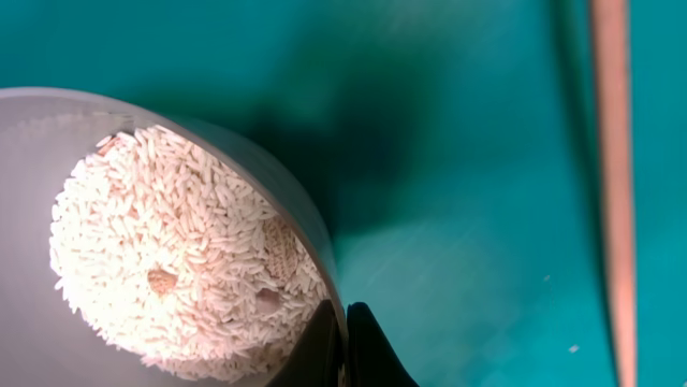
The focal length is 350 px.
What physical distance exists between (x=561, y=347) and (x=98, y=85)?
0.182 metres

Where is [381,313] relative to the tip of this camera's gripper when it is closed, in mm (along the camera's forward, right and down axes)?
(33, 14, 10)

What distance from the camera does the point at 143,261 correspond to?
0.112 m

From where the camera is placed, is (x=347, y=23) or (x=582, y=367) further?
(x=582, y=367)

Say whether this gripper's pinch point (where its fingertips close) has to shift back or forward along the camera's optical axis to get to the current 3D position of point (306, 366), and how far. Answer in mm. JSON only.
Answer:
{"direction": "back", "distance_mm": 35}

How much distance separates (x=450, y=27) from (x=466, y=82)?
0.051 ft

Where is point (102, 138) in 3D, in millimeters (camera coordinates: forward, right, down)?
(104, -73, -17)

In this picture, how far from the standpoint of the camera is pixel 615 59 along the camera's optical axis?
3.68 inches

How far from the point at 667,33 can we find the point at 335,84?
0.291 feet

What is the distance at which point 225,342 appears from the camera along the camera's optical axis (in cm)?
11.7

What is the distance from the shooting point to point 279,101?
0.347ft

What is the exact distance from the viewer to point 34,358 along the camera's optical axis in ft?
0.354

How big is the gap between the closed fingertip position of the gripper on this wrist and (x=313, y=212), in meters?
0.033

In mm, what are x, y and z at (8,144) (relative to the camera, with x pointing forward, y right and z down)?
(89, -87, -13)

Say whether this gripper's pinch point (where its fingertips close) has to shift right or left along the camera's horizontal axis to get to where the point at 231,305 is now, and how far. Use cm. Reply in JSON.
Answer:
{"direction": "left", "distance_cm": 3.6}

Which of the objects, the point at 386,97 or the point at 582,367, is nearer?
the point at 386,97

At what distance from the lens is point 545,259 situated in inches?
4.51

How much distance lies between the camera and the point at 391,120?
0.104 metres

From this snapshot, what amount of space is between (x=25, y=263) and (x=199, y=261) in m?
0.053

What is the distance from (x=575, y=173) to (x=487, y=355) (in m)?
0.073

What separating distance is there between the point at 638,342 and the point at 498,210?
73 mm

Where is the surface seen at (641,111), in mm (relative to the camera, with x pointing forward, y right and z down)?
(97, 84, -24)

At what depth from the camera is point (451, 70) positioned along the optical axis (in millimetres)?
99

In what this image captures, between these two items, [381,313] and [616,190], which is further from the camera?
[381,313]

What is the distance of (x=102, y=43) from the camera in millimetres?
105
